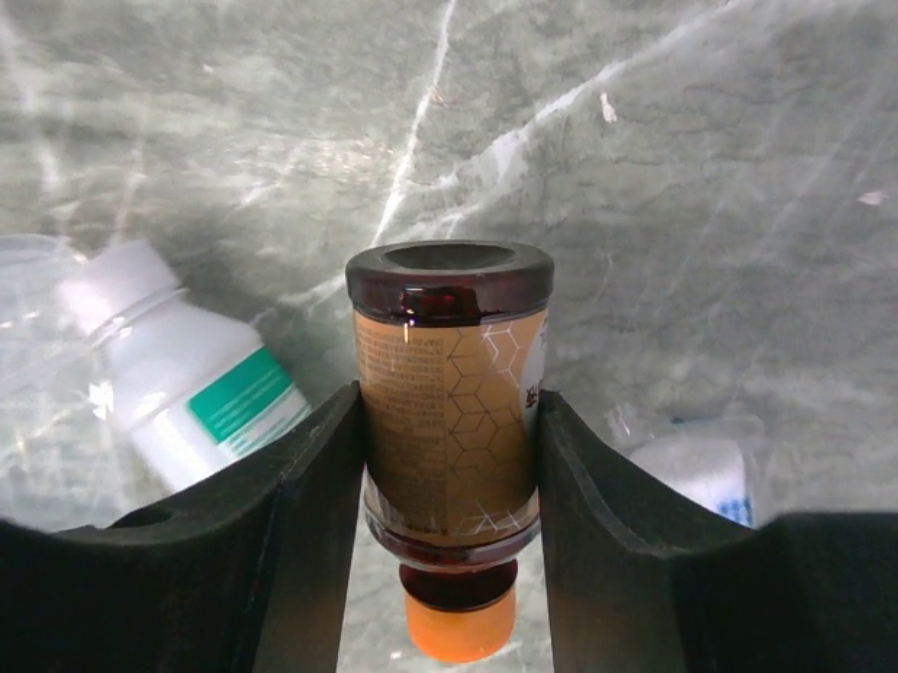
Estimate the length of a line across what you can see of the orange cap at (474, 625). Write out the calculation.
True size ≈ 2.6 cm
Edges: (408, 630), (514, 623)
Size in pixels = √((514 − 408)² + (630 − 623)²) = 106 px
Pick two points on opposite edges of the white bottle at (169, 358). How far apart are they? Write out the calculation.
True size ≈ 3.7 cm
Edges: (112, 400), (227, 317)
Size in pixels = √((227 − 112)² + (400 − 317)²) = 142 px
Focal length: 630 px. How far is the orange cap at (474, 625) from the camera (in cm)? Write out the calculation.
Distance = focal length × true size ÷ size in pixels = 630 × 2.6 ÷ 106 = 15.5 cm
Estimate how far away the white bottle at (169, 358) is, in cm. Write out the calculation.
Distance = focal length × true size ÷ size in pixels = 630 × 3.7 ÷ 142 = 16.4 cm
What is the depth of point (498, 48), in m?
0.172
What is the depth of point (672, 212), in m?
0.180
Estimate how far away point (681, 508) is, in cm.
7.9
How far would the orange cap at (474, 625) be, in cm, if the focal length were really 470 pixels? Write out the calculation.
Distance = focal length × true size ÷ size in pixels = 470 × 2.6 ÷ 106 = 11.5 cm
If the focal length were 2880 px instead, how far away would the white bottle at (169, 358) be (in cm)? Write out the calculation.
Distance = focal length × true size ÷ size in pixels = 2880 × 3.7 ÷ 142 = 75.0 cm
